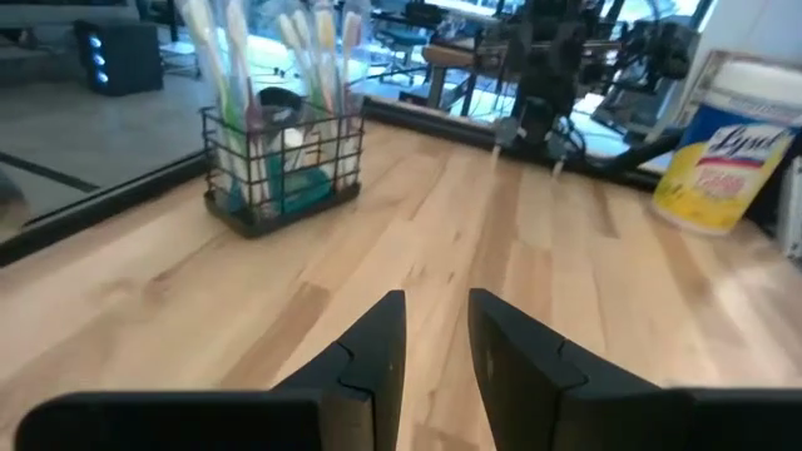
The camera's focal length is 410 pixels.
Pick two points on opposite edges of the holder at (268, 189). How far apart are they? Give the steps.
Physical span ≈ 15.8 cm
Edge pixels: (207, 171), (358, 176)
Span in pixels = √((358 − 207)² + (176 − 171)²) = 151 px
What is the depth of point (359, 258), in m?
0.381
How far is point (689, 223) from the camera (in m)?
0.549
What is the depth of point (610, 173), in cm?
67.5
